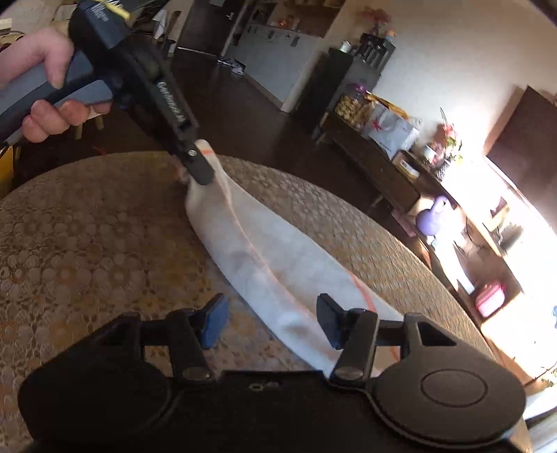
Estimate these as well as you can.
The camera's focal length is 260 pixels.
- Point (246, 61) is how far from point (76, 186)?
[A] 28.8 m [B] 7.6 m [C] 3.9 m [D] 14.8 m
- C
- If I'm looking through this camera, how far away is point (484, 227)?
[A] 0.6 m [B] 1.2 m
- B
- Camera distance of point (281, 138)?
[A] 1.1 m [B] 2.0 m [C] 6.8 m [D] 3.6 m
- B
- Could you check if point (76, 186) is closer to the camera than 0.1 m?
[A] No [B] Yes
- A
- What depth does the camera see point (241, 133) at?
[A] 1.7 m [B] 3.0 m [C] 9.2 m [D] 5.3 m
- A
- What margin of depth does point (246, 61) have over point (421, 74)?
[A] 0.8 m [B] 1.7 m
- B
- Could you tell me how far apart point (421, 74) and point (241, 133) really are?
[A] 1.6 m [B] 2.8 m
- A
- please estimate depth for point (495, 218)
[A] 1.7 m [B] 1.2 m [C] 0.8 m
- B
